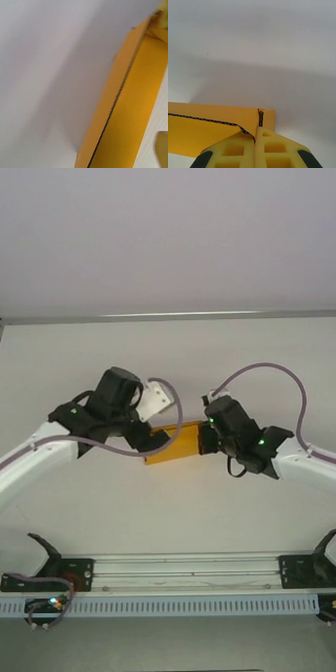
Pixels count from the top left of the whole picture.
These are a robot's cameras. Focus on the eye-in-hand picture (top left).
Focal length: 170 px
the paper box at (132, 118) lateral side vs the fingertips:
right
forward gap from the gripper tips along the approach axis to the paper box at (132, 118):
57mm
